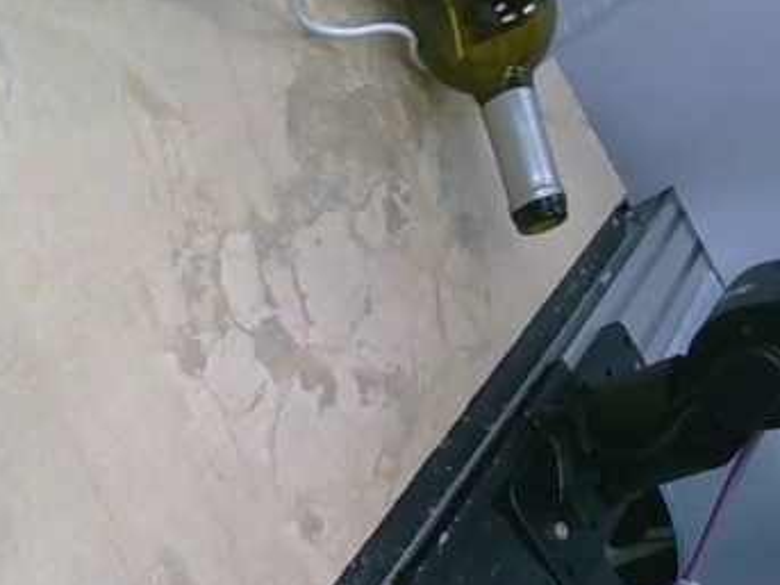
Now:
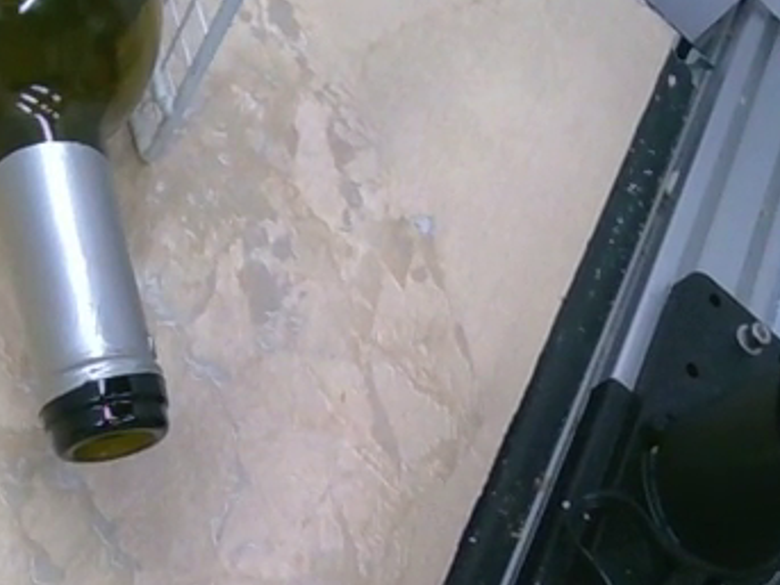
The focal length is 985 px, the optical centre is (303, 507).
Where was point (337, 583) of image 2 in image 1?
[405, 389]
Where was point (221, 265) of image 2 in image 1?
[375, 190]
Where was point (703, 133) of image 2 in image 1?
[632, 253]
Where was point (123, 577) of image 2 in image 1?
[305, 324]
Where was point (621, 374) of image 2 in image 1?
[567, 359]
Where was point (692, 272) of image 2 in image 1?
[614, 321]
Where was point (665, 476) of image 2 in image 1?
[589, 411]
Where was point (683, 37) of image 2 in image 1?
[626, 200]
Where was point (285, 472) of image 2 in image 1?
[389, 316]
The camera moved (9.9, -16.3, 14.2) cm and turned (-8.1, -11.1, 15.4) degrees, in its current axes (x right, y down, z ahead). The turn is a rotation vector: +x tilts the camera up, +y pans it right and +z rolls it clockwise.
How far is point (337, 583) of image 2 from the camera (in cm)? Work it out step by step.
In image 1: (405, 389)
Lens distortion: small
Without the rotation = (405, 389) rotated by (8.1, 11.1, -15.4) degrees = (551, 187)
Shift in y = 187 - 583 = -396 px
Pixels from centre = 187 - 507 = -320 px
Depth = (focal length * move down - pixels from centre * move ahead) / shift = (985 * (-16.3) - (-320) * 14.2) / (-396) = (-16055.5 - (-4544)) / (-396) = -11511.5 / (-396) = 29.1 cm
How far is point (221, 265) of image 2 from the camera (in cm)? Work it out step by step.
In image 1: (375, 190)
Lens distortion: small
Without the rotation = (375, 190) rotated by (8.1, 11.1, -15.4) degrees = (465, -17)
Shift in y = -17 - 265 = -282 px
Pixels from centre = -17 - 507 = -524 px
Depth = (focal length * move down - pixels from centre * move ahead) / shift = (985 * (-16.3) - (-524) * 14.2) / (-282) = (-16055.5 - (-7440.8)) / (-282) = -8614.7 / (-282) = 30.5 cm
